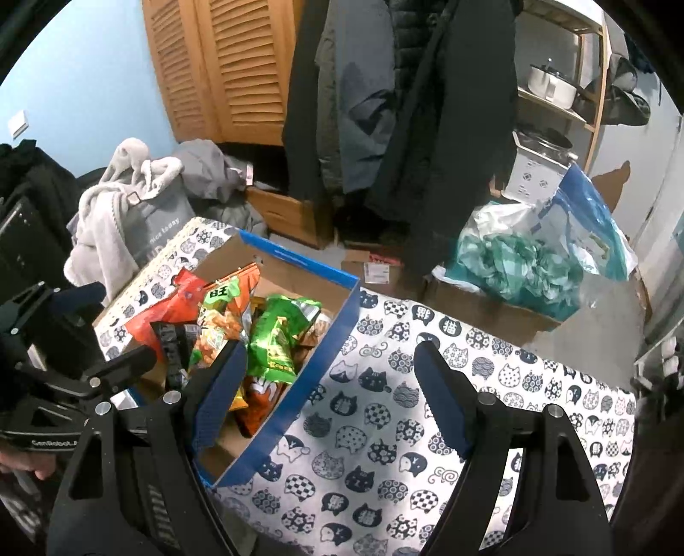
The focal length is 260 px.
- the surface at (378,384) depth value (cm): 33.3
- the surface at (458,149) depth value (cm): 37.6
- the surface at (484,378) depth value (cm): 33.6
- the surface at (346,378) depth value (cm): 35.1
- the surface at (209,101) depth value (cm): 70.9
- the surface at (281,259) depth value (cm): 40.4
